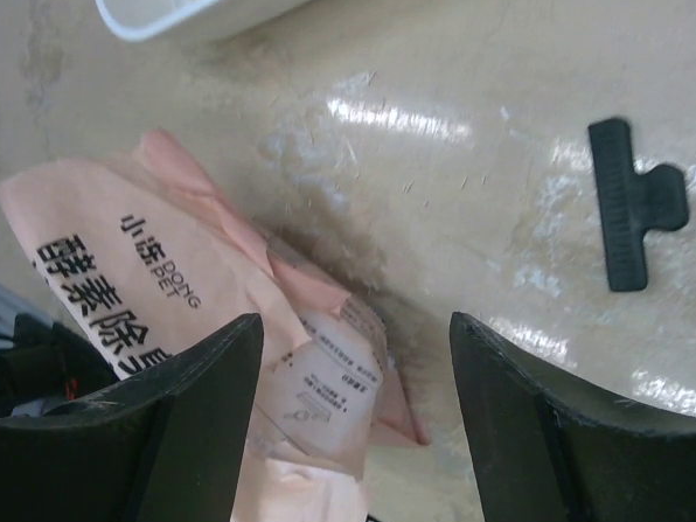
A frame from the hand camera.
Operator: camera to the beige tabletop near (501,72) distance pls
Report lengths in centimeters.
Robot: ~29.3 centimeters
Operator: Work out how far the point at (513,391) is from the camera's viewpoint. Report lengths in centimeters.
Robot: ~8.7 centimeters
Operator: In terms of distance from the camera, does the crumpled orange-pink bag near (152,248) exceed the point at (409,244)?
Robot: no
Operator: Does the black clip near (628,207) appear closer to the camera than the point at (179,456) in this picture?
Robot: no
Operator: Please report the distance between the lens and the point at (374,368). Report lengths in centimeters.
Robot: ~27.1 centimeters
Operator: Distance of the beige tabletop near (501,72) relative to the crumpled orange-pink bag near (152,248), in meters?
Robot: ~0.241 meters
